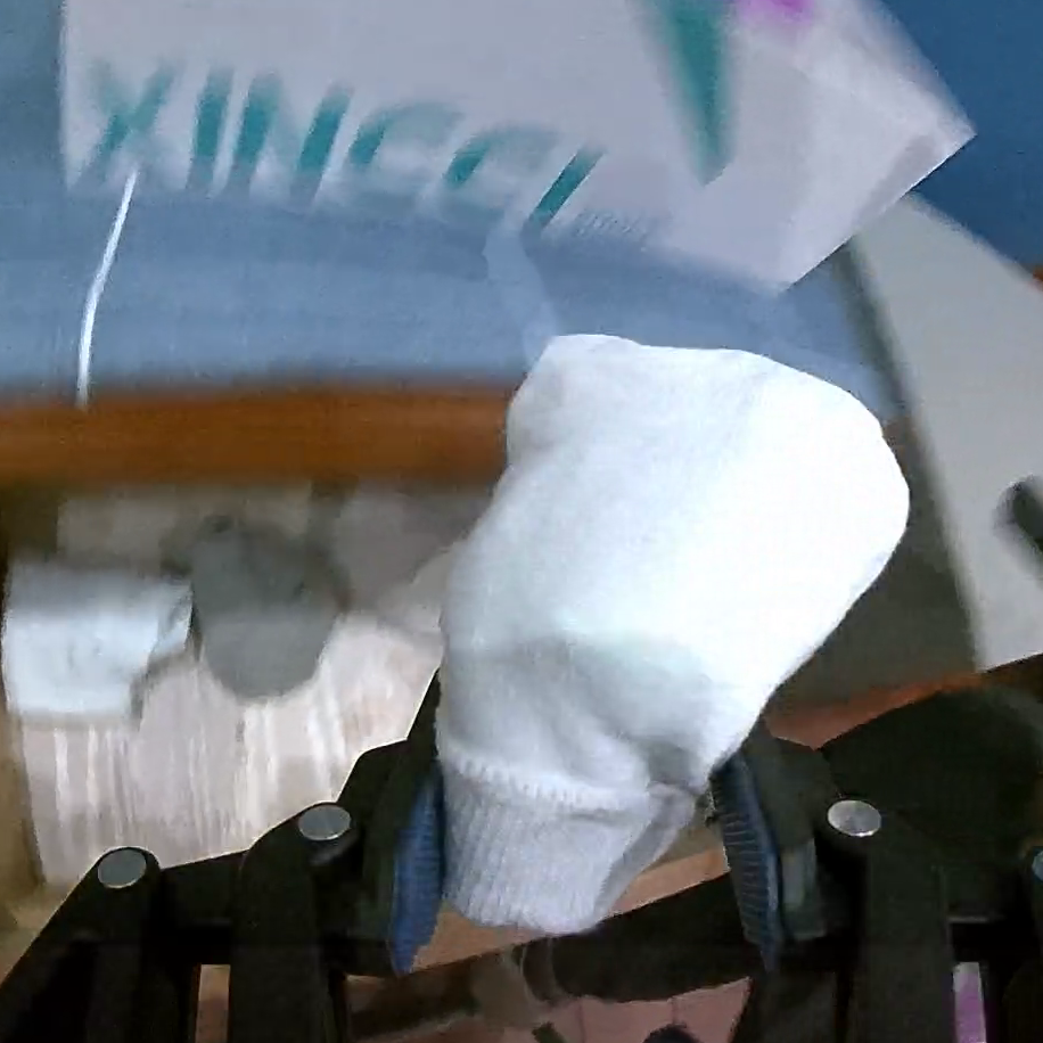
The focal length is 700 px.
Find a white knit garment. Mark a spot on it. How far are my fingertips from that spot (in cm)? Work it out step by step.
Where the fingertips would meet: pixel (591, 691), depth ~ 13.1 cm
White knit garment: pixel (653, 553), depth ~ 8.6 cm
Forward = object depth - fingertip depth = 8.6 - 13.1 = -4.5 cm
Right of the fingertips ~ 0.8 cm
Down from the fingertips ~ -2.9 cm
Straight-line distance = sqrt(forward**2 + right**2 + down**2) = sqrt((-4.5)**2 + 0.8**2 + (-2.9)**2) = 5.4 cm
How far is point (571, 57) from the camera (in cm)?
15.2
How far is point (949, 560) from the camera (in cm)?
37.4
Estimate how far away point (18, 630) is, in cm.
24.3
